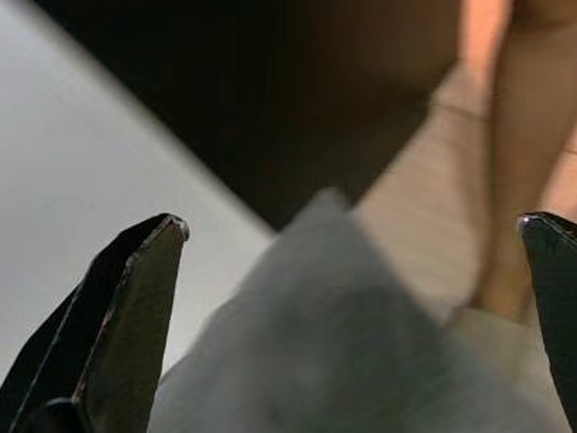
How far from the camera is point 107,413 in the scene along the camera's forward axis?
76 millimetres

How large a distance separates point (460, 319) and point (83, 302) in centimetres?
82.9

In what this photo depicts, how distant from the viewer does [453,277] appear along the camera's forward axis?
90.5 cm

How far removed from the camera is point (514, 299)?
83.0 centimetres

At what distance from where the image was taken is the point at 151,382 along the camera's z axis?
94 mm

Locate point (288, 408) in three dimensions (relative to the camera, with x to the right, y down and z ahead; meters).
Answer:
(0.000, 0.098, 0.305)

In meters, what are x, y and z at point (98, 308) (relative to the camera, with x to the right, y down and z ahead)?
(-0.026, 0.012, 0.080)

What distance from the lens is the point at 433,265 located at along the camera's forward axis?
3.015 ft

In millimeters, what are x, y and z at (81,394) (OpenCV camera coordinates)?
(-24, 20, 69)

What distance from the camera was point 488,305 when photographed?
853 mm

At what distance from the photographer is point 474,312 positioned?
84.9cm

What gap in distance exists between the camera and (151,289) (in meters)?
0.09

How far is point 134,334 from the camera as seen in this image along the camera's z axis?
8.6 cm
